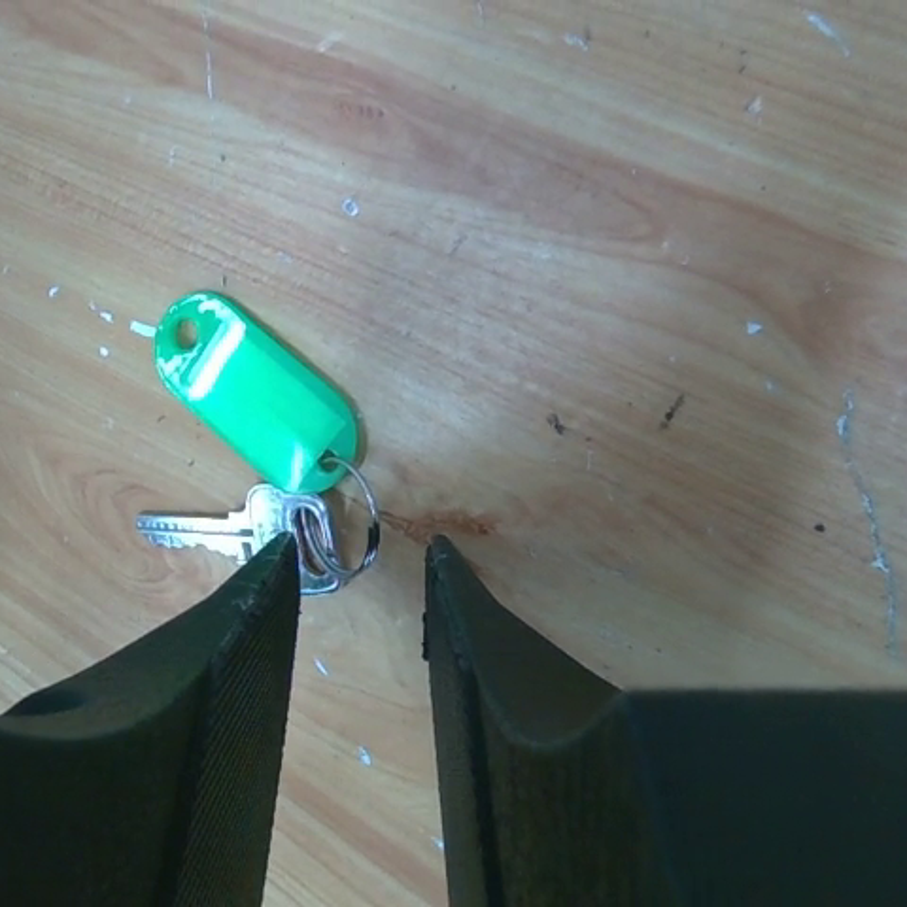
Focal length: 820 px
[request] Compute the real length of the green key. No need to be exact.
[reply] 5 cm
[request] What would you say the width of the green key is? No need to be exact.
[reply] 2 cm
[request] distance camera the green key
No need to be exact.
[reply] 15 cm
